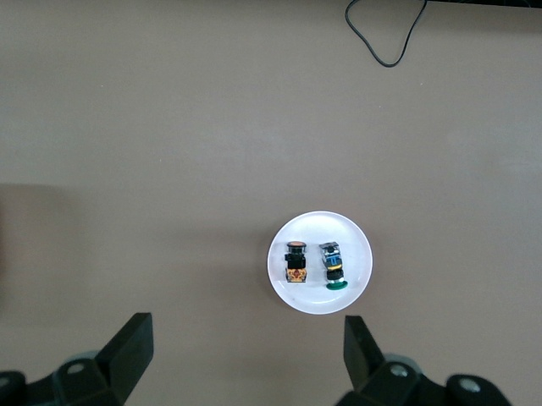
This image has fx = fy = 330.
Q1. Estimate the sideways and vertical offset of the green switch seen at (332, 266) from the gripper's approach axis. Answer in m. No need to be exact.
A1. Right by 0.12 m, down by 0.09 m

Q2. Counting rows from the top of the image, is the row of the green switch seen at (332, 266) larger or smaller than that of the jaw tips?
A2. Smaller

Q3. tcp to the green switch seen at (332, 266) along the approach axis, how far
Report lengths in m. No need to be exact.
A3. 0.39 m

